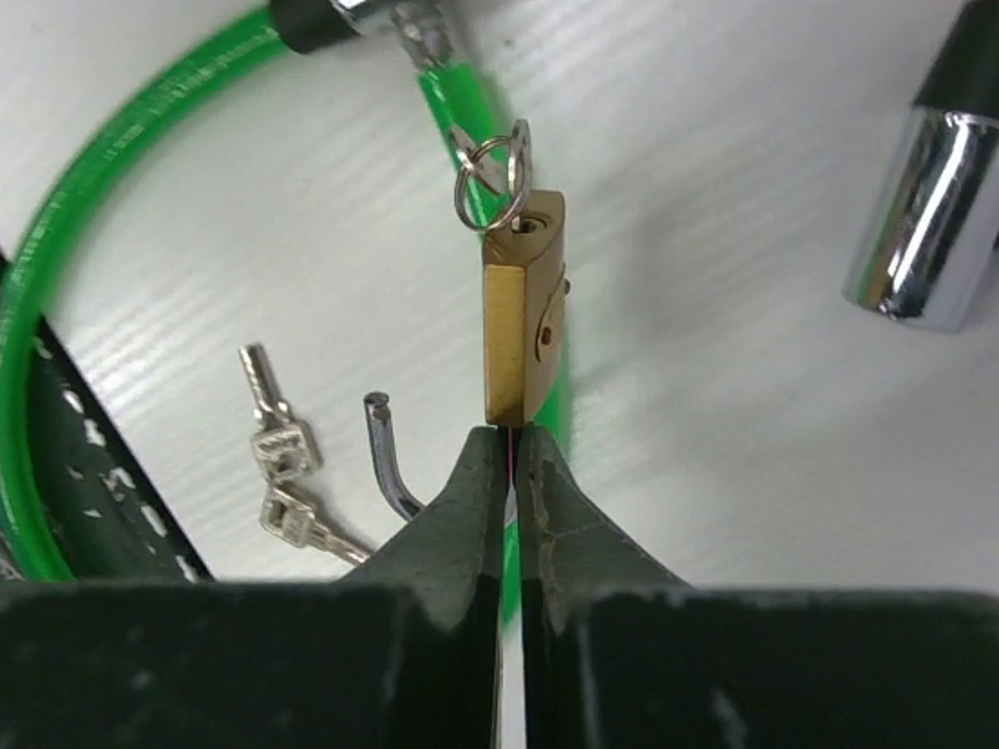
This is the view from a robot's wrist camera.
How much length does the brass padlock have?
=> 4 cm.
For this image, determine the depth of the small silver key near column 285, row 449.
(A) 23 cm
(B) 14 cm
=> A
Need depth of the brass padlock from the camera.
(A) 19 cm
(B) 29 cm
(C) 13 cm
=> C
